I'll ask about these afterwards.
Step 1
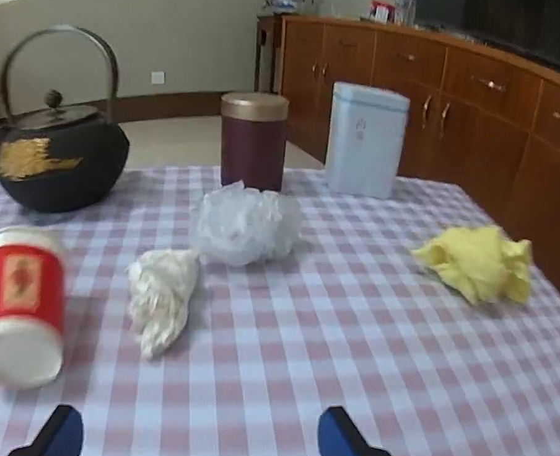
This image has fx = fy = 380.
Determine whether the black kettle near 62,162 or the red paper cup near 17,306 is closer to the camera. the red paper cup
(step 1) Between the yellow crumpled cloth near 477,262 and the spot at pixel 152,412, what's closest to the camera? the spot at pixel 152,412
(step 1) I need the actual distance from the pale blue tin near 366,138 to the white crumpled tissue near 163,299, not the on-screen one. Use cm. roughly 30 cm
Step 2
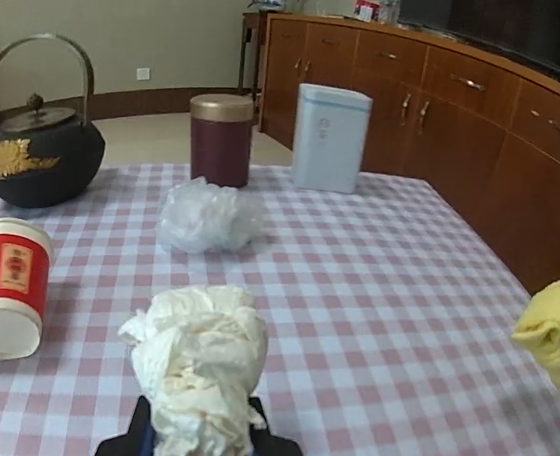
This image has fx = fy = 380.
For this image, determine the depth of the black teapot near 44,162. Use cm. roughly 31 cm
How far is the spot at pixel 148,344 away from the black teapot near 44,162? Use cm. roughly 30 cm
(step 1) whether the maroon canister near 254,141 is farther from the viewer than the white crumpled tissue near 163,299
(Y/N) Y
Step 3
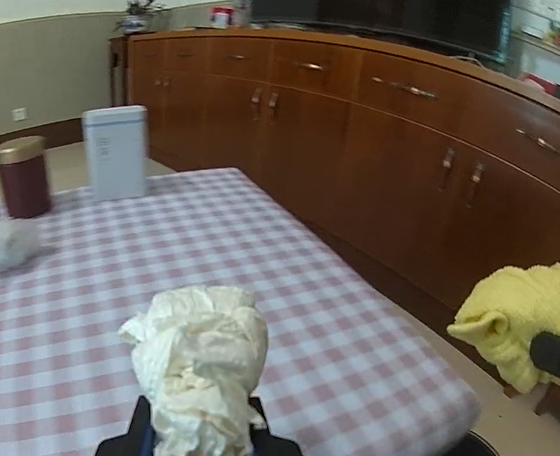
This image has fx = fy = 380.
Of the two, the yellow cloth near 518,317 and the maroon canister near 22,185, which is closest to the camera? the yellow cloth
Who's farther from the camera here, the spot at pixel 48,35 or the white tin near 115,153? the spot at pixel 48,35
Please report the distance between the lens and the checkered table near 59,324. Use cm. roughly 26 cm
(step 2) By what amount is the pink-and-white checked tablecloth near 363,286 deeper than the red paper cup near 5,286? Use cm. roughly 14 cm
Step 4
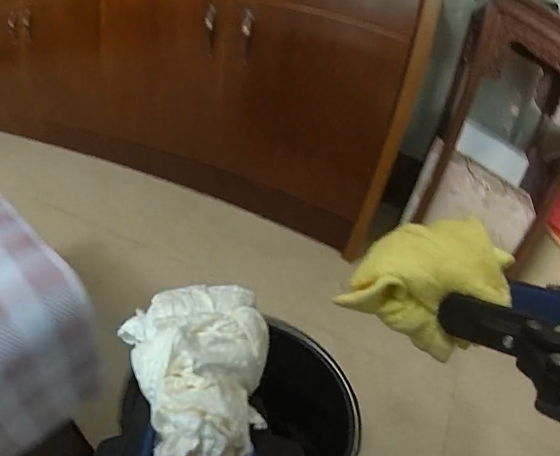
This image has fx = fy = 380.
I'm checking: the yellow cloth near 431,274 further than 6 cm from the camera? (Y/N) Y
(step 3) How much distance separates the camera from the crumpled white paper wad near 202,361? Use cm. roughly 9 cm
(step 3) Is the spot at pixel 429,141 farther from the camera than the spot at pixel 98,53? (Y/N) N
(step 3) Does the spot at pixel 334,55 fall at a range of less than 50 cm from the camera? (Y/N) N
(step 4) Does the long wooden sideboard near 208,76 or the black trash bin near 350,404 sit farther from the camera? the long wooden sideboard
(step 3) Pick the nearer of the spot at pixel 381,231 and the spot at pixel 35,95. the spot at pixel 381,231
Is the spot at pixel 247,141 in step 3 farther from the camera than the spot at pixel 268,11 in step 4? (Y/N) Y
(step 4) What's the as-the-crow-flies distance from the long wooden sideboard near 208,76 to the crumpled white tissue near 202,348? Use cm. roughly 86 cm
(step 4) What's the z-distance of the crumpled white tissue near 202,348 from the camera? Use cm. roughly 10 cm
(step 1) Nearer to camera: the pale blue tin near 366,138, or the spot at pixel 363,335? the spot at pixel 363,335
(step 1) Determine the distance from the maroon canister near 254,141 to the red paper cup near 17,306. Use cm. roughly 28 cm
